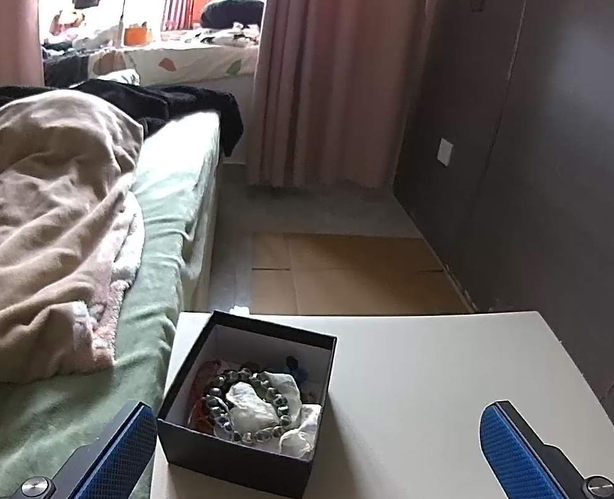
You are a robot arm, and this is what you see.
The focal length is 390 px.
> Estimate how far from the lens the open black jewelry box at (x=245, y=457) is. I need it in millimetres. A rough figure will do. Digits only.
205
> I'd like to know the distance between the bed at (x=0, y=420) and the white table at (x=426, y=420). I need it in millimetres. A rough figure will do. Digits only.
372
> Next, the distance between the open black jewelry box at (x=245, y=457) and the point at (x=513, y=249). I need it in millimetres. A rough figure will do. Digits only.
959
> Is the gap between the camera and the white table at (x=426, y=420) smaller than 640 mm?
yep
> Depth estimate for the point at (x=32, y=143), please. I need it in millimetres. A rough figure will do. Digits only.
466
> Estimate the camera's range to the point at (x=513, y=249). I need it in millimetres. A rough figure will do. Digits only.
943
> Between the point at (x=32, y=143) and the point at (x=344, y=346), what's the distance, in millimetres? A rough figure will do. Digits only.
537
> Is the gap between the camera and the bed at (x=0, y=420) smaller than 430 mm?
yep
